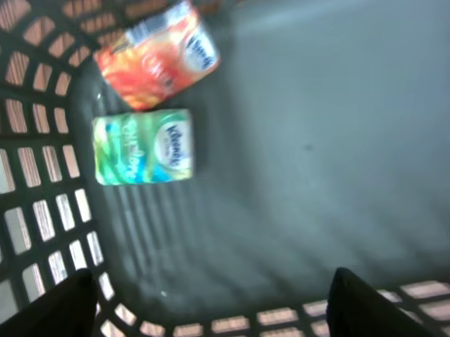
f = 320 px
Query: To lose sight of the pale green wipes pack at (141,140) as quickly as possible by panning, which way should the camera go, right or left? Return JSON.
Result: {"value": "right"}
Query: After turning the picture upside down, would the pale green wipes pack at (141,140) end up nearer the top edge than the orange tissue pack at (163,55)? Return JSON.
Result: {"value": "yes"}
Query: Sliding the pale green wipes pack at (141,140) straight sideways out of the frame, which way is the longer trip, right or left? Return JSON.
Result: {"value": "right"}
